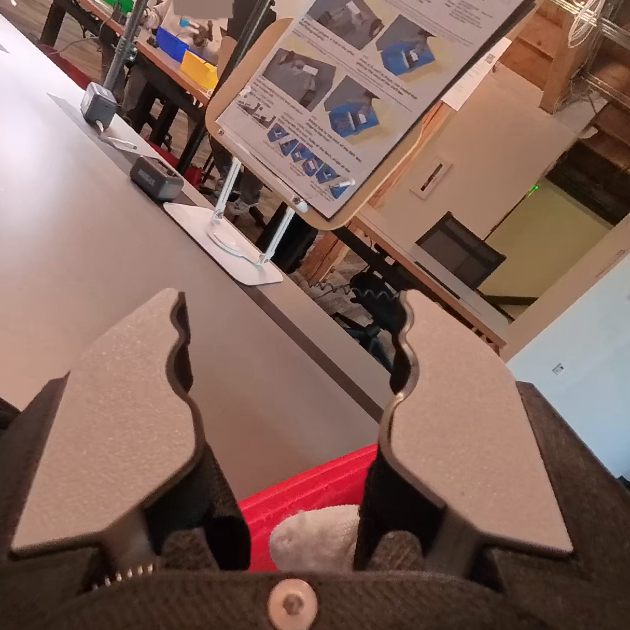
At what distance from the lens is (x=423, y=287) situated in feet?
6.215

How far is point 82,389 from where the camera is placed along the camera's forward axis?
84 millimetres

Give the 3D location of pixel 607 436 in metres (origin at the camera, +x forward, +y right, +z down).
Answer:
(4.297, 2.886, 1.205)

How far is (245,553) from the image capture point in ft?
0.685

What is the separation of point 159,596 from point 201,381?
410 millimetres

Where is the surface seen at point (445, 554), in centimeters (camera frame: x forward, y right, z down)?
(6.7, 2.0, 3.8)

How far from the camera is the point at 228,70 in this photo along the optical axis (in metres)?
1.722

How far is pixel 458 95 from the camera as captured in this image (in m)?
2.606

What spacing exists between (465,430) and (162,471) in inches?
2.18

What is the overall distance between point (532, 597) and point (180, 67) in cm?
283.2

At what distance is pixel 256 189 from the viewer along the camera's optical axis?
2.840 meters

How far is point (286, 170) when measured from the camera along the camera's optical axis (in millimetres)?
679

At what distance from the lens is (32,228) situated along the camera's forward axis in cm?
45.9

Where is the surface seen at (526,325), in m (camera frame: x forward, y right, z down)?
(5.019, 2.444, 0.124)

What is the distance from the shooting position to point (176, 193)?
0.765 metres
